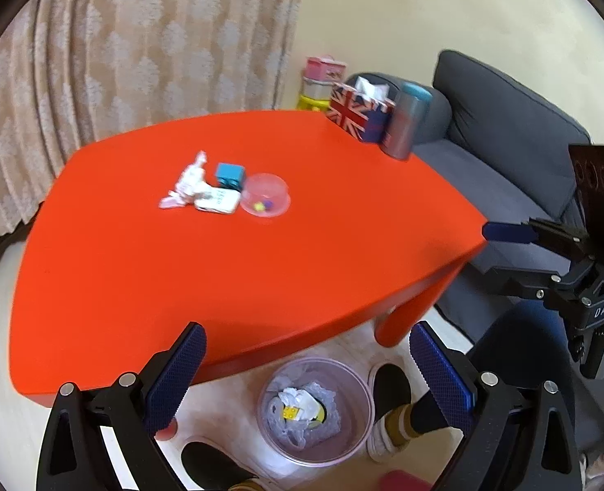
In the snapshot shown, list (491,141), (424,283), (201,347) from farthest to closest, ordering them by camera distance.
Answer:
(491,141) → (424,283) → (201,347)

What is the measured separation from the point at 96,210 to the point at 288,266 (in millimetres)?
270

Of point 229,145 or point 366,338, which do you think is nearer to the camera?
point 229,145

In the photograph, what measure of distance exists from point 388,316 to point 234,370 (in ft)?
1.819

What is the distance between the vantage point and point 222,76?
104.0 cm

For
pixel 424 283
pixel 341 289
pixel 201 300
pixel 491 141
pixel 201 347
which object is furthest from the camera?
pixel 491 141

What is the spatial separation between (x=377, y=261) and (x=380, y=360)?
1.709 ft

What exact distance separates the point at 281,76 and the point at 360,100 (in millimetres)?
1026

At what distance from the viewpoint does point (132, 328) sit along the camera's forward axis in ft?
0.547

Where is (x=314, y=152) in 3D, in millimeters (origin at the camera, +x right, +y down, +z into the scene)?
(22, -164, 422)

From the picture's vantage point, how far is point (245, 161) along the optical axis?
1.200 feet

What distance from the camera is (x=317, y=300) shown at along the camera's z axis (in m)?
0.217

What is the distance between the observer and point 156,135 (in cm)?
41.2

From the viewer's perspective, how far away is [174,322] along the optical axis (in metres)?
0.180

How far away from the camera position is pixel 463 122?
0.817 metres

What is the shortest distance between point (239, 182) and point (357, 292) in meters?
0.185

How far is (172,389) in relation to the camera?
72 millimetres

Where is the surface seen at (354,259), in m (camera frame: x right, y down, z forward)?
(0.055, 0.014, 0.259)

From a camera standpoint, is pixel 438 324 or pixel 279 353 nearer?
pixel 279 353

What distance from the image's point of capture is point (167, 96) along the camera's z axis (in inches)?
35.80

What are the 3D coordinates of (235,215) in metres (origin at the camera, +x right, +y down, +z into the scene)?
(-0.075, -0.034, 0.278)

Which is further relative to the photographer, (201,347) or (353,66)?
(353,66)

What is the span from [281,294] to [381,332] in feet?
1.849
